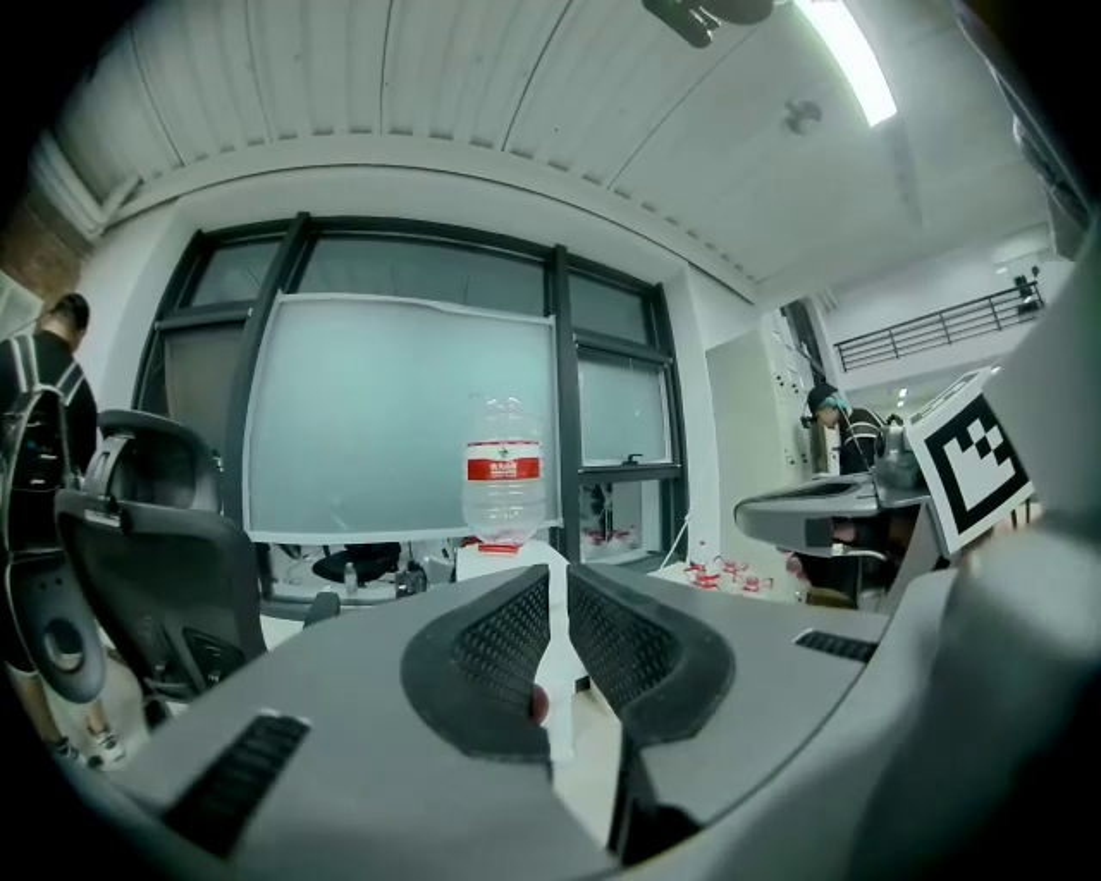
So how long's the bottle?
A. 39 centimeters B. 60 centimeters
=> A. 39 centimeters
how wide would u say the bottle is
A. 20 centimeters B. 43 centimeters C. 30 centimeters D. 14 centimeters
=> A. 20 centimeters
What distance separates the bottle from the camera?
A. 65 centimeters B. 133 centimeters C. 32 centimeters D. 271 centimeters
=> A. 65 centimeters
